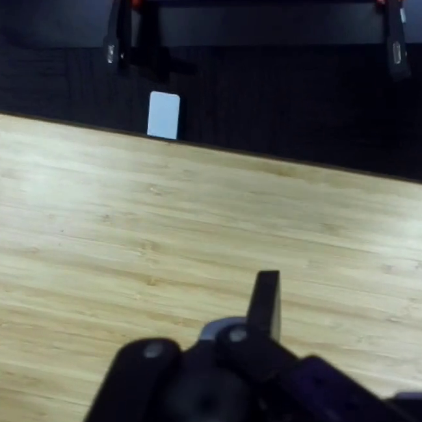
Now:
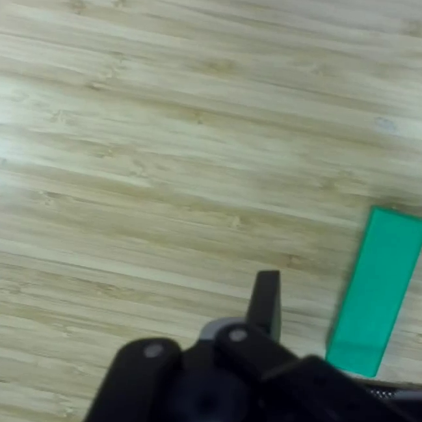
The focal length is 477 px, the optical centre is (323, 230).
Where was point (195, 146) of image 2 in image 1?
out of view
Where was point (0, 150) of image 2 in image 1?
hidden
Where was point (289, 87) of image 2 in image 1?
out of view
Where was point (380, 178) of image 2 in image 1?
out of view
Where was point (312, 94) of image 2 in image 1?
out of view
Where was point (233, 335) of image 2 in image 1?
on the gripper
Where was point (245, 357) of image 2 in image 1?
on the gripper
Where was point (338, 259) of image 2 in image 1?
out of view
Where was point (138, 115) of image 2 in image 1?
out of view
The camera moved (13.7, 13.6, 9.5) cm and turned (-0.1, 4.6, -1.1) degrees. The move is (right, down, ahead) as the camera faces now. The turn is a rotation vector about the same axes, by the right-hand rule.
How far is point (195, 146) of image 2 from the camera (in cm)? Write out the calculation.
Match in image 1: out of view, so can't triangulate
Depth by eye ≈ 24.9 cm
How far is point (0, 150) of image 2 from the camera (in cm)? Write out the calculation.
Match in image 1: hidden, so can't triangulate
Depth by eye ≈ 25.3 cm
